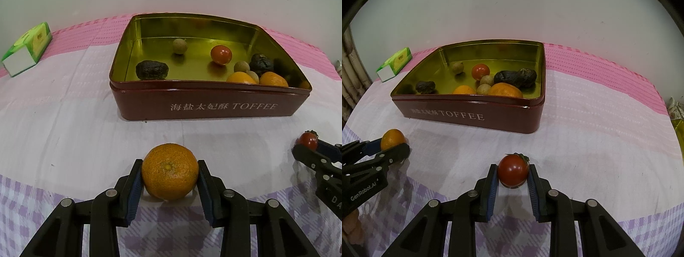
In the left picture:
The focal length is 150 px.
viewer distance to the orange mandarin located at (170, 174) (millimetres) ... 91
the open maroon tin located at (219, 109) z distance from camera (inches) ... 6
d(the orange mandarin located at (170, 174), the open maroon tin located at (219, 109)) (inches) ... 3
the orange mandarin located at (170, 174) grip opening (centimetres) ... 4
